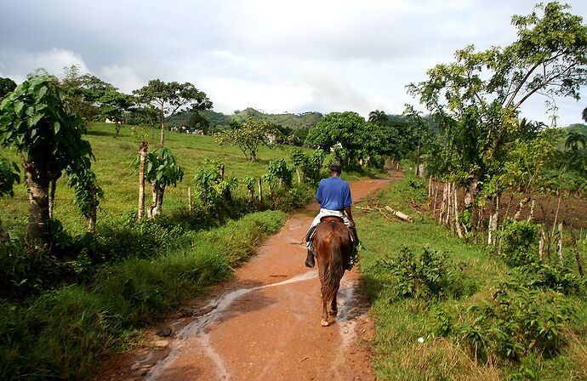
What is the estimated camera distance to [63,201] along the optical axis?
1336 cm

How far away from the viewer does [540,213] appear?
17906 mm

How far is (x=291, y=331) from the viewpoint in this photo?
521cm

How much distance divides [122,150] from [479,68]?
24.1m

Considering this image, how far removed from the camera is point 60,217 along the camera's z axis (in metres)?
11.2

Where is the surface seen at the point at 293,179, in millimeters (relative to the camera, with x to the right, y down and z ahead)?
(-25, -627, 20984)

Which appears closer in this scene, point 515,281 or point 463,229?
point 515,281

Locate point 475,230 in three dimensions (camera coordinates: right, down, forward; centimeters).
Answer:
(565, 123, 1108)

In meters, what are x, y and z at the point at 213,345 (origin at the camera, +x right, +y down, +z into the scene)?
(-1.08, 2.11, 4.83)

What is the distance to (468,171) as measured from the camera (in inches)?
472

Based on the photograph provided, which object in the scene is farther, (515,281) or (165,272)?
(165,272)

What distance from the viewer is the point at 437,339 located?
14.7ft

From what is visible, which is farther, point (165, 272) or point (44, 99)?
point (165, 272)

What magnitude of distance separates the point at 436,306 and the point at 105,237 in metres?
6.43

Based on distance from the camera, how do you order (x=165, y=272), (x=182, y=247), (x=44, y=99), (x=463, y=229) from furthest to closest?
(x=463, y=229) → (x=182, y=247) → (x=165, y=272) → (x=44, y=99)

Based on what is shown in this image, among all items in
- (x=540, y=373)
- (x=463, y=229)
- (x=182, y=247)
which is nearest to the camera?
(x=540, y=373)

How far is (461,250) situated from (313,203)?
9353mm

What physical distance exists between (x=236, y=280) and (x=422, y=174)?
110 feet

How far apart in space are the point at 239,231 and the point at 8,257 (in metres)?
5.57

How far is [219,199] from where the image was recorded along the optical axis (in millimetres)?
11945

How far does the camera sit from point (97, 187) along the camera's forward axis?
884 cm

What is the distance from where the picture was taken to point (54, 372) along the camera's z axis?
3.80 meters

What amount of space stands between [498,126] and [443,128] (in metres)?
1.75
